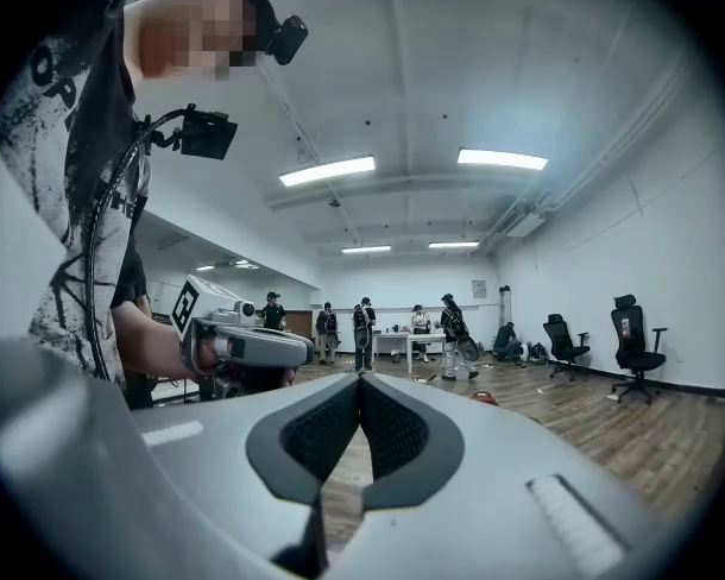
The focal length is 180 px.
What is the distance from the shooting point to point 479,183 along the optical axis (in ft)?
8.379

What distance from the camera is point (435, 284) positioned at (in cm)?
509.7

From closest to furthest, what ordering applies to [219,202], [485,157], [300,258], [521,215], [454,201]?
[485,157] < [219,202] < [521,215] < [454,201] < [300,258]

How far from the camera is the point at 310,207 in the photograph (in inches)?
138.10

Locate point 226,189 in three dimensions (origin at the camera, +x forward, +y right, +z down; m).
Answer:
(2.196, -2.123, -1.564)

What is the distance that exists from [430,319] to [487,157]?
13.925 feet

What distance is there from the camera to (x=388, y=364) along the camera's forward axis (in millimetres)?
4197

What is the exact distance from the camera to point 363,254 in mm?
5394

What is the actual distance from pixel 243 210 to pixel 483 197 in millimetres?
4492

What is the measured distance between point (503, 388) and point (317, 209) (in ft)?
15.271

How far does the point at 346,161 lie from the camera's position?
1.683 m

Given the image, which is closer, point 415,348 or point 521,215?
point 521,215

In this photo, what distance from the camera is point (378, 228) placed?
14.306ft

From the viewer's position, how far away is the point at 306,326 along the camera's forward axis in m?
5.675

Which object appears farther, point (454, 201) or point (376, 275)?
point (376, 275)

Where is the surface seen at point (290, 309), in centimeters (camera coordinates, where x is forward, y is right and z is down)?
(582.6, -242.7, 66.5)

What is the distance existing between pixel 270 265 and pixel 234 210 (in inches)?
50.88

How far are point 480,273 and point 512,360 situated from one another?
102.35 inches

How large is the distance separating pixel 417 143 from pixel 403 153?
280mm

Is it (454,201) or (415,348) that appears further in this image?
(415,348)

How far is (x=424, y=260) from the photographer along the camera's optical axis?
5234mm

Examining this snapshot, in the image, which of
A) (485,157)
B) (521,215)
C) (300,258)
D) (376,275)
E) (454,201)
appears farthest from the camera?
(376,275)

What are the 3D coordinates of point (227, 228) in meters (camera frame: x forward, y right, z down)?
(2.357, -2.113, -0.956)
